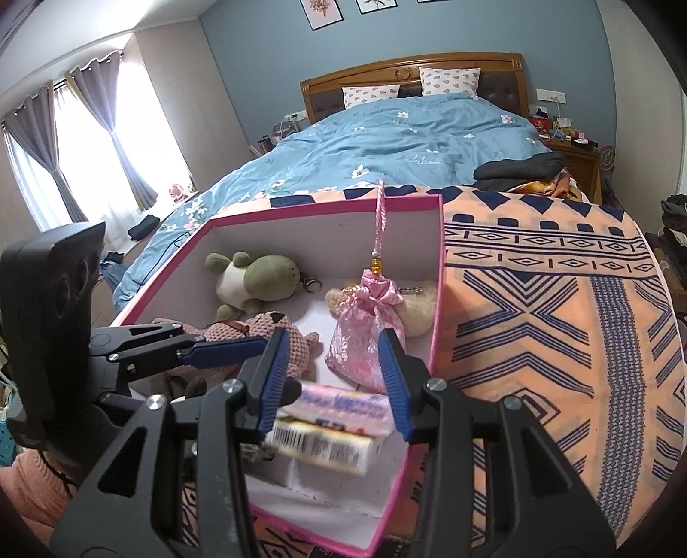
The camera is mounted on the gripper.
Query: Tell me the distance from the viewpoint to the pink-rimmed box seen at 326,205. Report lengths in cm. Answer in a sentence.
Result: I'd estimate 24.7 centimeters.
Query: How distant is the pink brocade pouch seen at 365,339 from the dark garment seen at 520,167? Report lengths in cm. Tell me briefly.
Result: Around 60.3 centimeters.
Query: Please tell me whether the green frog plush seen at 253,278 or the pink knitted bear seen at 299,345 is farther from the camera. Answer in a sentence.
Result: It's the green frog plush.
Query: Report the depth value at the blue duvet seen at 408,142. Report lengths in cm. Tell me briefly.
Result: 87.8 centimeters from the camera.
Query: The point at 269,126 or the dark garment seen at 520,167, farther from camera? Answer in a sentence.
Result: It's the point at 269,126.
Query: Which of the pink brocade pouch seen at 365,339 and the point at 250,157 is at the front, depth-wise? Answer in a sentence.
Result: The closer one is the pink brocade pouch seen at 365,339.
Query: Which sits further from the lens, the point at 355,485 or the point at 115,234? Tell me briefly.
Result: Looks like the point at 115,234.
